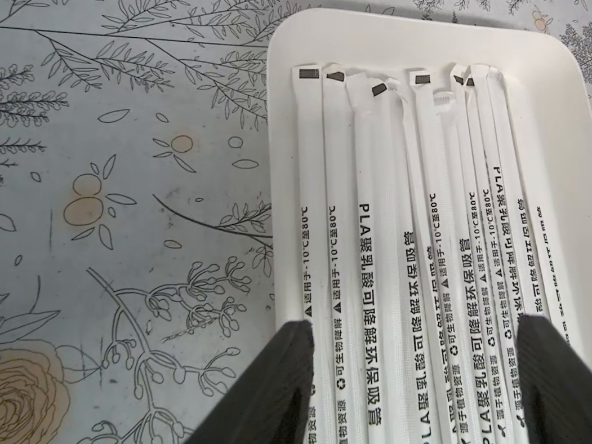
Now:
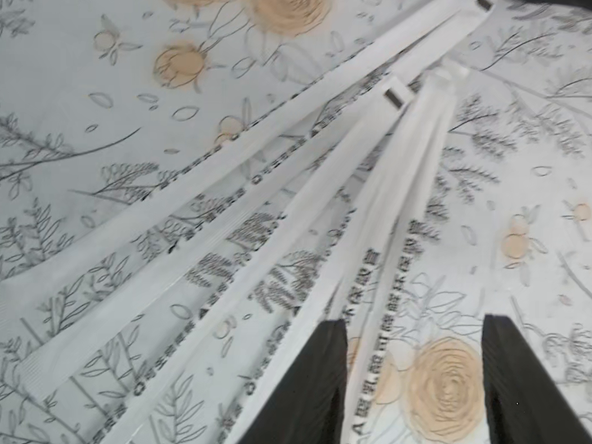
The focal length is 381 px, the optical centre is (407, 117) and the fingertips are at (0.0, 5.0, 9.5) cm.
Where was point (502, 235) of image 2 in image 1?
[61, 205]
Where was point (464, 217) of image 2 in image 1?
out of view
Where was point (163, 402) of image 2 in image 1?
out of view
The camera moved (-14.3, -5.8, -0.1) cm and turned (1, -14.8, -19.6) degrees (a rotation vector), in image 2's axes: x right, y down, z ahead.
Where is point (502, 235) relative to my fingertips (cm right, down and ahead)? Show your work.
In image 1: (61, 205)
Lens distortion: small
With the camera's turn undone = (61, 205) rotated by (-1, 14.8, 19.6) degrees = (199, 110)
Parallax in x = 199 - 502 = -303 px
Pixels from centre = 199 - 407 = -208 px
Depth = (focal length * move right - pixels from centre * move ahead) / parallax = (381 * (-14.3) - (-208) * (-0.1)) / (-303) = (-5448.3 - 20.8) / (-303) = -5469.1 / (-303) = 18.0 cm
Right of the camera ≈ 4.5 cm
Down from the camera ≈ 5.2 cm
From the fingertips = (right, down, depth) - fingertips = (4.5, 5.2, 18.0) - (0.0, 5.0, 9.5) = (4.5, 0.2, 8.5) cm
Is that point where the fingertips would close? no
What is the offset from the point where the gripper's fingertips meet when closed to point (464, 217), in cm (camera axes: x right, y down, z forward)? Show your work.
In image 1: out of view, so can't triangulate
Depth by eye ≈ 17.8 cm
Right of the camera ≈ 2.7 cm
Down from the camera ≈ 4.4 cm
From the fingertips = (right, down, depth) - fingertips = (2.7, 4.4, 17.8) - (0.0, 5.0, 9.5) = (2.7, -0.6, 8.3) cm
Is that point where the fingertips would close? no
